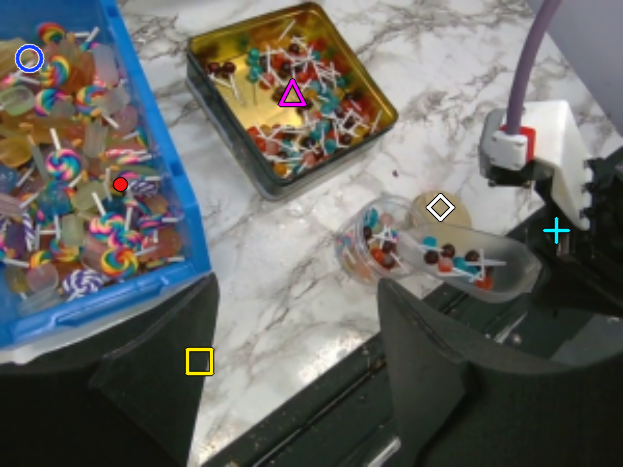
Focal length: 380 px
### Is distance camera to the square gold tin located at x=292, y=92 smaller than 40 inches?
yes

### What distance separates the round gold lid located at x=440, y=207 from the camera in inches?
18.1 inches

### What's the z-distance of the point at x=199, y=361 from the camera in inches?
4.8 inches

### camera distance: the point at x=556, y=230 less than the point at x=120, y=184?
yes

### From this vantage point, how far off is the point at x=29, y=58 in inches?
11.5 inches

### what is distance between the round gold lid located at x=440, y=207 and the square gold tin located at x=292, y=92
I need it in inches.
8.8 inches

